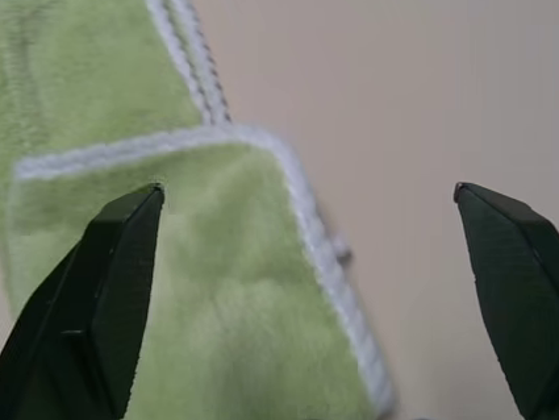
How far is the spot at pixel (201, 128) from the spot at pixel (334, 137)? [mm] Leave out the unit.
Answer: 65
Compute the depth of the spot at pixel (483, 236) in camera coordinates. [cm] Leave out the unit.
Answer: 11.4
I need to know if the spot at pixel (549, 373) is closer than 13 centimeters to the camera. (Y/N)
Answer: Y
